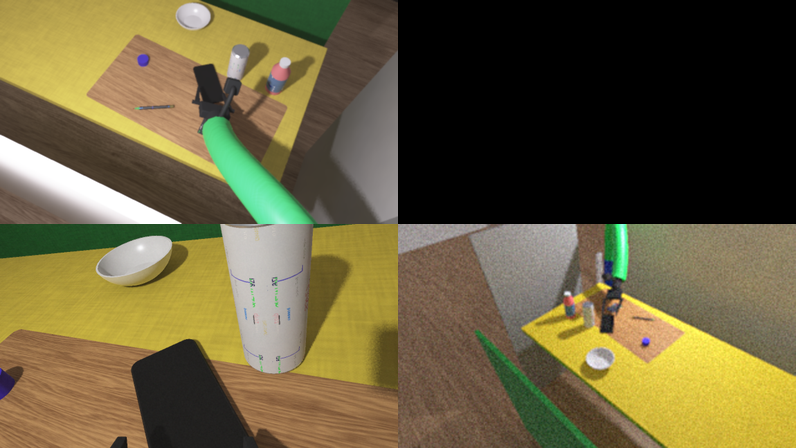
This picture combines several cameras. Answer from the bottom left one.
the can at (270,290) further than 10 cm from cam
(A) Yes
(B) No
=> A
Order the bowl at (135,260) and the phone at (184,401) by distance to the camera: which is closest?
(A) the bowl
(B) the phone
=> B
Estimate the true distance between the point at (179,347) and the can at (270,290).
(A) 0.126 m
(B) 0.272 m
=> A
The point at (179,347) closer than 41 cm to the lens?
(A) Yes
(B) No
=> A
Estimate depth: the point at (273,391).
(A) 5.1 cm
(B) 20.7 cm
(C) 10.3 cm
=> B
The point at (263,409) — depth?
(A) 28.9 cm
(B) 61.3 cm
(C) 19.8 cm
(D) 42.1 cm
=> C
